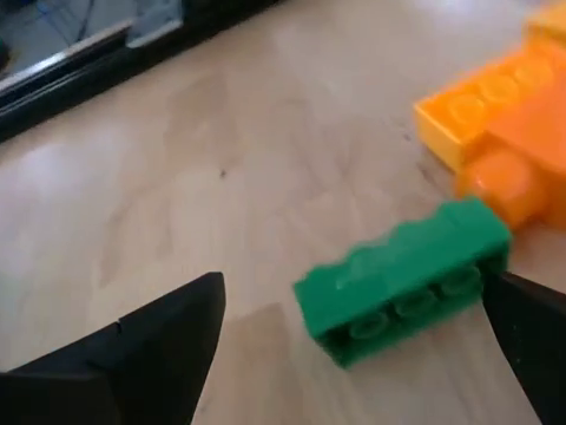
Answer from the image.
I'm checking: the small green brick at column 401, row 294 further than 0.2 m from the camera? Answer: No
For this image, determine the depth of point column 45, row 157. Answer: 0.323 m
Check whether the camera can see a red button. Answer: No
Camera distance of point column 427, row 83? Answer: 0.202 m
